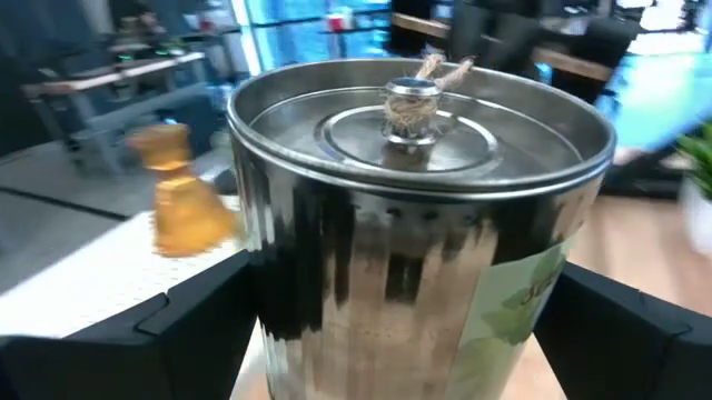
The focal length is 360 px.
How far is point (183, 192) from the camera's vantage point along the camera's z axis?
29.0 centimetres

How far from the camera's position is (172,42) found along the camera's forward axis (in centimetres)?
328.8

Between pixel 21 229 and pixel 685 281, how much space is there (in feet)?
11.41

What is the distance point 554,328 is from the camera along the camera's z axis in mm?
87

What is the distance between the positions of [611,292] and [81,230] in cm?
304.9

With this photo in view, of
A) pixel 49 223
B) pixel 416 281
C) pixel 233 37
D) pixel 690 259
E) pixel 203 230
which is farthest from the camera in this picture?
pixel 233 37

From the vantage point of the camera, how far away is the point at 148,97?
316.4 cm

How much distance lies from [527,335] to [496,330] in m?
0.02

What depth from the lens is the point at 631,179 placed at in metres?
0.55

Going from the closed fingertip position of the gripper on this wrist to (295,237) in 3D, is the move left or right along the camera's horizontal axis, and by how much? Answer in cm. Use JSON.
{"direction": "left", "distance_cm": 2.1}

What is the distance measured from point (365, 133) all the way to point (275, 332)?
0.170ft

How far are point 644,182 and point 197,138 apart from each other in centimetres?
352.2

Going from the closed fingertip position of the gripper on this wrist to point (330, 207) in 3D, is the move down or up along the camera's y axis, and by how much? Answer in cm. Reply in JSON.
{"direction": "up", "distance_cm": 1.9}

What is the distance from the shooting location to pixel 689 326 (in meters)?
0.06

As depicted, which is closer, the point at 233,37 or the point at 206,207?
the point at 206,207

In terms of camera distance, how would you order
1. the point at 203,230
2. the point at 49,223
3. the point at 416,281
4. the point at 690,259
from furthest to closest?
the point at 49,223 → the point at 690,259 → the point at 203,230 → the point at 416,281

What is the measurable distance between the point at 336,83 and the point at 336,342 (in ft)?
0.24

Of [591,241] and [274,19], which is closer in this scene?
[591,241]

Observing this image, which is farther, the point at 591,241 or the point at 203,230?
the point at 591,241

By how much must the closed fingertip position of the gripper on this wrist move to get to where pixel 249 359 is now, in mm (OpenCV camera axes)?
(-75, 73, 103)

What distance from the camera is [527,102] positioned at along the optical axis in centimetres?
9.8

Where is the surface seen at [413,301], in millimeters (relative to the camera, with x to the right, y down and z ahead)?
(10, 17, 64)

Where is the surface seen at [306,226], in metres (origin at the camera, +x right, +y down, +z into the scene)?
(-0.009, 0.004, 0.062)

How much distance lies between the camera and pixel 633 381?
6.6 cm

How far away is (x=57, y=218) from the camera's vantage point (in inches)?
103.43

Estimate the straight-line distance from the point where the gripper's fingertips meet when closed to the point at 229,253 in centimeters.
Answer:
22.3

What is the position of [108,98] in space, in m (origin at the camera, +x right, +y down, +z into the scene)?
(-2.045, -0.864, 2.913)
